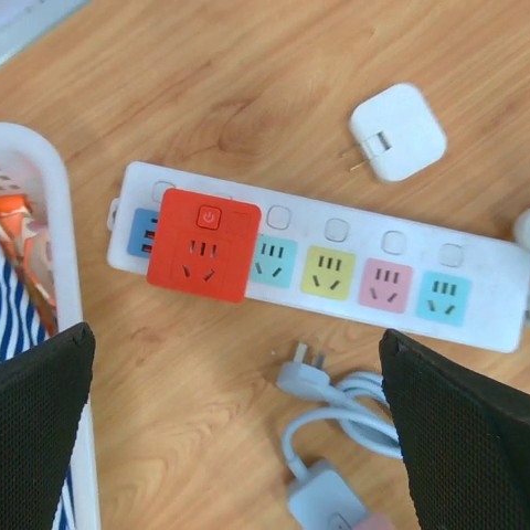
Imagine showing someone this image flipped left-to-right; which object would they see farther left, the white power strip or the red cube socket?

The white power strip

If you stood in front of the camera looking at it, would the white power strip be on your left?

Yes

